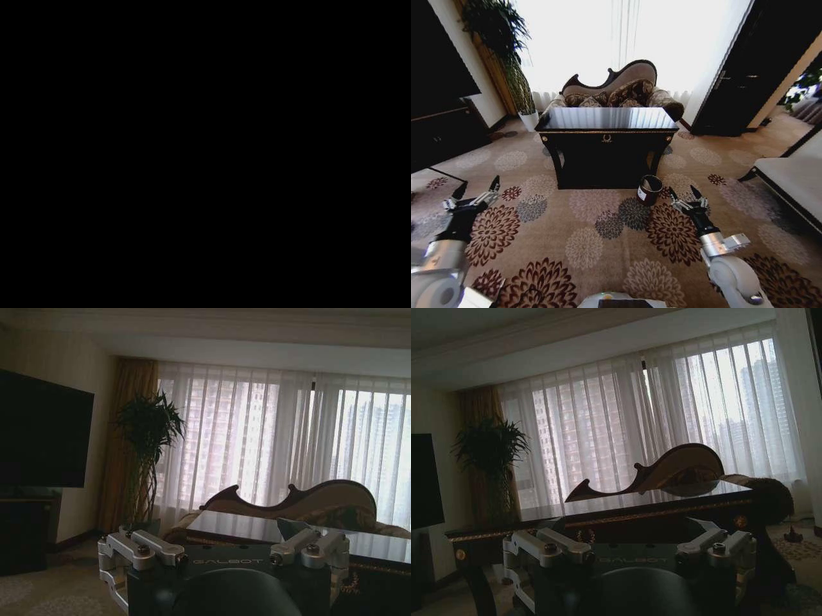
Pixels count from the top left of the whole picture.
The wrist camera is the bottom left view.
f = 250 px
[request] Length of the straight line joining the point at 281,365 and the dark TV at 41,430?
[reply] 8.1 ft
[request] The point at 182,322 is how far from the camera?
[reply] 7.5 ft
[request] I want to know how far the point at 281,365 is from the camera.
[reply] 9.2 ft
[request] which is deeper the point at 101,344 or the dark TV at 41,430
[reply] The point at 101,344
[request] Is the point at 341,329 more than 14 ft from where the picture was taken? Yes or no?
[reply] No
